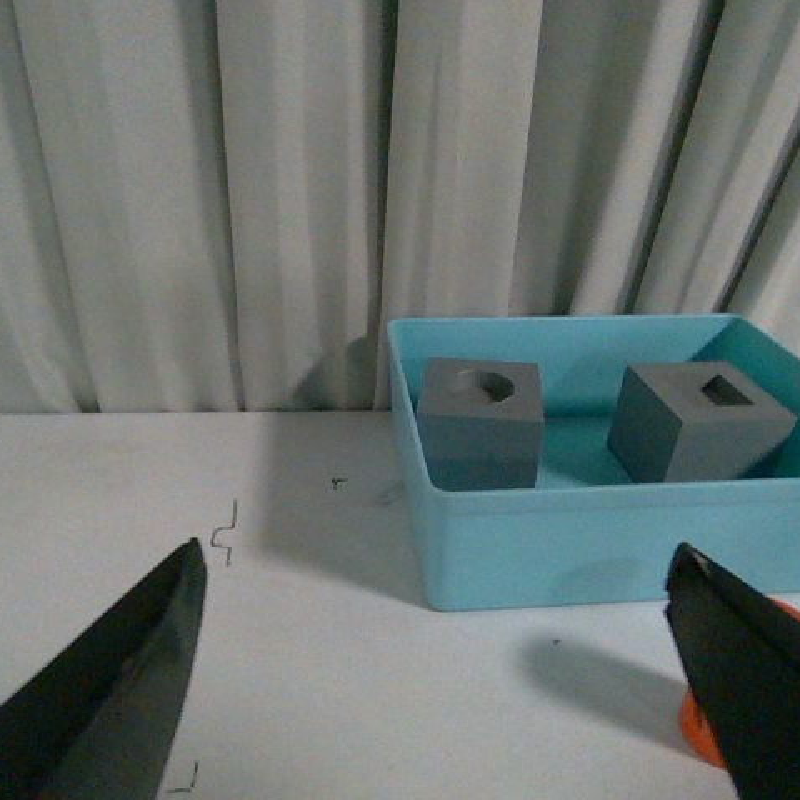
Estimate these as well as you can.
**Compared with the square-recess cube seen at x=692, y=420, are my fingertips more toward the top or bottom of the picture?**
The fingertips are closer to the bottom edge than the square-recess cube seen at x=692, y=420.

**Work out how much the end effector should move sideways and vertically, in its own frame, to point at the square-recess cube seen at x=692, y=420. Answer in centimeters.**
You'd move 22.5 cm to the right and 17.1 cm down.

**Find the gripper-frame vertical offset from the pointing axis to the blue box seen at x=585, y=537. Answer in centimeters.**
The TCP, moving up or down in the gripper's own frame to center on the blue box seen at x=585, y=537, needs to go 19.1 cm down.

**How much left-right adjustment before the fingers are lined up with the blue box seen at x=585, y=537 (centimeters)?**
From here, 12.3 cm to the right.

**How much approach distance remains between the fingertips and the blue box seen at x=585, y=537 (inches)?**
8.8 in.

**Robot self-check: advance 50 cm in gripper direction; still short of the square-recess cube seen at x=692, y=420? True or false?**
False.

